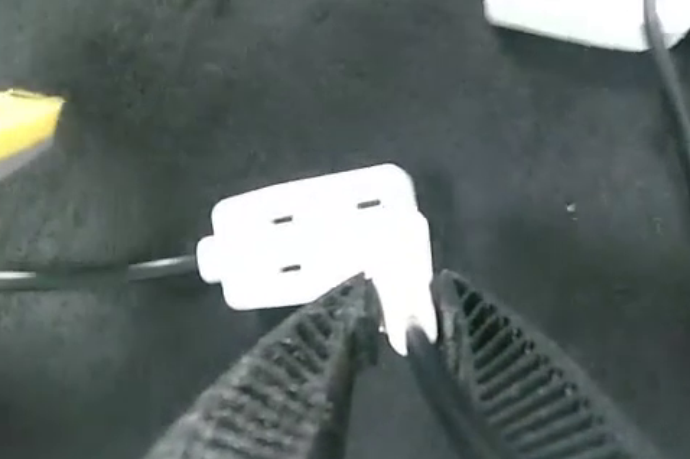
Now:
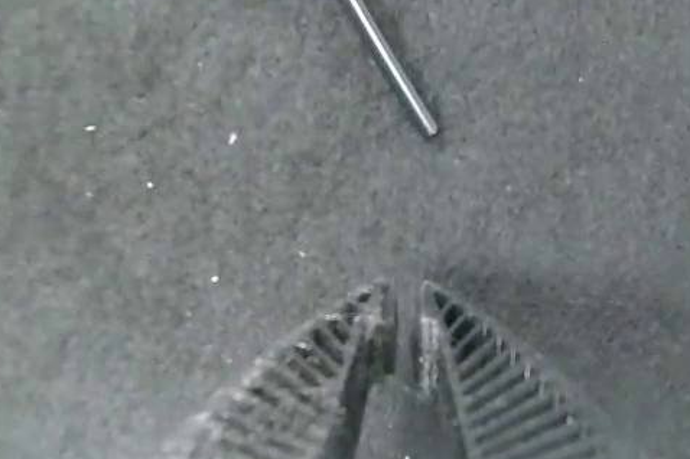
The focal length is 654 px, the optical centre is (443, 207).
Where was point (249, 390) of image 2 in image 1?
on the gripper
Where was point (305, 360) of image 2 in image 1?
on the gripper
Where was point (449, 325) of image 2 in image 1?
on the gripper
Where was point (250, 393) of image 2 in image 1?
on the gripper
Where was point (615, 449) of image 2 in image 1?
on the gripper
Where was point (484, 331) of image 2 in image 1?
on the gripper
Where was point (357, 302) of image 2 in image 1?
on the gripper
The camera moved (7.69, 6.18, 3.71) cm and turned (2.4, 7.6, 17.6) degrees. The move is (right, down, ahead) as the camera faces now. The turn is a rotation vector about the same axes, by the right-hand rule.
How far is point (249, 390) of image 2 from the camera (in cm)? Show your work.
In image 1: it moves with the camera, so can't triangulate
Estimated depth ~ 9.5 cm
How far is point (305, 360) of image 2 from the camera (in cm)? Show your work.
In image 1: it moves with the camera, so can't triangulate
Estimated depth ~ 10.2 cm
